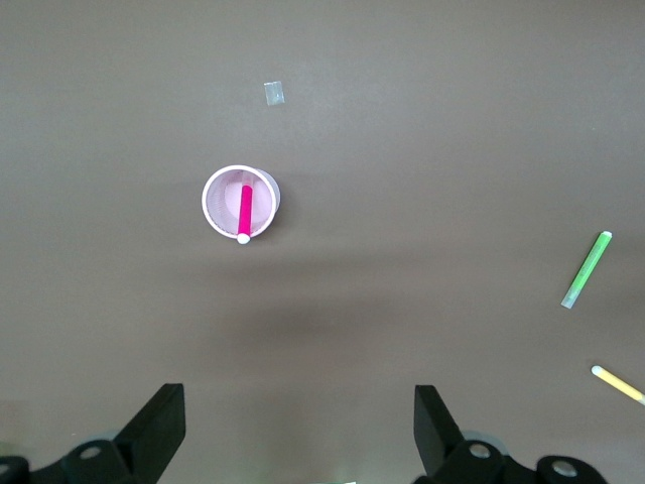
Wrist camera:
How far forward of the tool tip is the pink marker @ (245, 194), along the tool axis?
37.1 cm more.
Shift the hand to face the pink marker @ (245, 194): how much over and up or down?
I'd say 9.8 cm to the left and 10.0 cm up.
